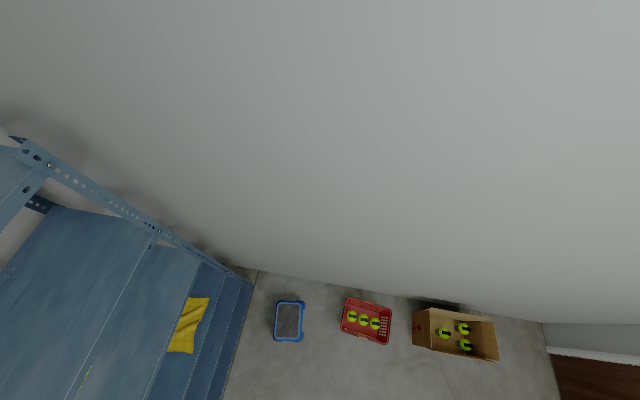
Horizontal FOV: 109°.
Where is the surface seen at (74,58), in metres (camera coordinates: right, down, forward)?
(-0.478, -0.276, 0.445)

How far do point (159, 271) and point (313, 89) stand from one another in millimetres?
1190

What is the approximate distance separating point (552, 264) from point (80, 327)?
1680 mm

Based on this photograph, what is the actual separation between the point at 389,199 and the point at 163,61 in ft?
2.072

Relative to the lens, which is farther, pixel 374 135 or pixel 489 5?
pixel 374 135

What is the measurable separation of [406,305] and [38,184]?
8.474ft

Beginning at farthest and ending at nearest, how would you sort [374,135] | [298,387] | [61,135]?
[298,387]
[61,135]
[374,135]

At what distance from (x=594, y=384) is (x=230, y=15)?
322.4 cm

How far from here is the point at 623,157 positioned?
0.432 metres

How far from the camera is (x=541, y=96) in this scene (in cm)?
35.9

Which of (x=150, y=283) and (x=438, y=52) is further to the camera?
(x=150, y=283)

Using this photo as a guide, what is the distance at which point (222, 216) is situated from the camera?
1.110m

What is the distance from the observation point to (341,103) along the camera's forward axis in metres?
0.432

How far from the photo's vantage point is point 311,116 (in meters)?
0.472

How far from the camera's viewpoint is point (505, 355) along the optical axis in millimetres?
2147

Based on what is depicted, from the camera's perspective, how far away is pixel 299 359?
205.3cm

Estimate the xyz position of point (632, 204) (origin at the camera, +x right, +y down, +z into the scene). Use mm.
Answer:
(740, 11, 541)

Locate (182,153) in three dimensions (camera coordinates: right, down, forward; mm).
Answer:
(-408, -138, 678)

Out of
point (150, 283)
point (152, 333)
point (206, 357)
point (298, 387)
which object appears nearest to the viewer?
point (152, 333)

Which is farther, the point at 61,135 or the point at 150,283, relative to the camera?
the point at 150,283

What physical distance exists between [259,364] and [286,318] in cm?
48.1

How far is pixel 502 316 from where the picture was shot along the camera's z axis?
2.302m

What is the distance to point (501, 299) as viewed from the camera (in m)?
1.672
